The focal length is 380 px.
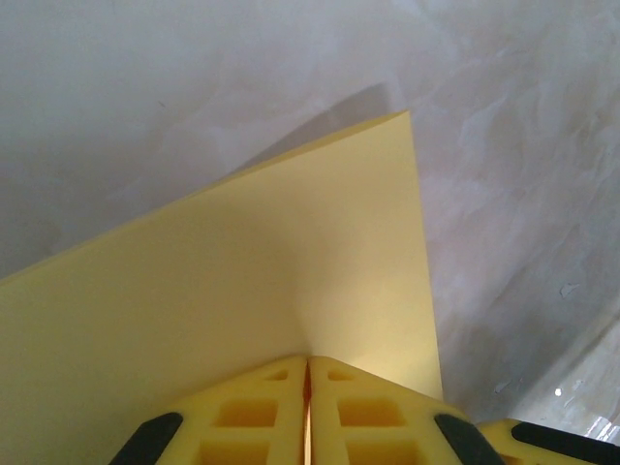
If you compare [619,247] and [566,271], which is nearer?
[566,271]

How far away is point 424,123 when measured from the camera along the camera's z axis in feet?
0.313

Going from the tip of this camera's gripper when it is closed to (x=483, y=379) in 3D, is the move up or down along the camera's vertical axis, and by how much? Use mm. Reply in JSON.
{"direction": "down", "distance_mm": 21}

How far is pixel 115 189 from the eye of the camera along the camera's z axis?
6.2cm

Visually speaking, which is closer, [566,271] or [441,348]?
[441,348]

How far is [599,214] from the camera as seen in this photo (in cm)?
16.3

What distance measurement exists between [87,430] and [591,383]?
25.3 cm

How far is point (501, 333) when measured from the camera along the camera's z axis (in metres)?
0.143

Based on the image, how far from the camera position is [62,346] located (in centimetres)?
6.1

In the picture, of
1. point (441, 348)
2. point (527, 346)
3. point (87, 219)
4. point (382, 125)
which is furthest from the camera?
point (527, 346)

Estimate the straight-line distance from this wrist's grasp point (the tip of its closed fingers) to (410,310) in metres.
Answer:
0.036

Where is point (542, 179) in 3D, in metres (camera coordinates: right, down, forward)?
(0.084, -0.020, 0.132)

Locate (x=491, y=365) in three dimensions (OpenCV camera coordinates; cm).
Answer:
(7.2, 5.0, 14.5)

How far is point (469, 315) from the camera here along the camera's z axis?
12.8 centimetres

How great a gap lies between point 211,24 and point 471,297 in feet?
0.360

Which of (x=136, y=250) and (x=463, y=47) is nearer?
(x=136, y=250)

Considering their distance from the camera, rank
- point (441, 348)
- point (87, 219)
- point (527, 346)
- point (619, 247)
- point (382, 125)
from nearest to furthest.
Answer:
1. point (87, 219)
2. point (382, 125)
3. point (441, 348)
4. point (527, 346)
5. point (619, 247)

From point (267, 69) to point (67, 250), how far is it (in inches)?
1.84

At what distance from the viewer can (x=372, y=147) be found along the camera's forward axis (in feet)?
0.284

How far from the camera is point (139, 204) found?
0.065 meters

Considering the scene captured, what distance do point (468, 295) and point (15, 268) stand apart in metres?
0.120

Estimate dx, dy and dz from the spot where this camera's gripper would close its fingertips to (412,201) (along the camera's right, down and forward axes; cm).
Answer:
(2.7, -4.3, 0.4)

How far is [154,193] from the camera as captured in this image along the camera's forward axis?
2.58 inches

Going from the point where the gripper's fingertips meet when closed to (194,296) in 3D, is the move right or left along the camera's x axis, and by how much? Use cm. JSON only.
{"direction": "left", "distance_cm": 2.1}

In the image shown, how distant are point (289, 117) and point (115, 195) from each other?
35mm

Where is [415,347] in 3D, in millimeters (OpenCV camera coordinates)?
(34, 34, 115)
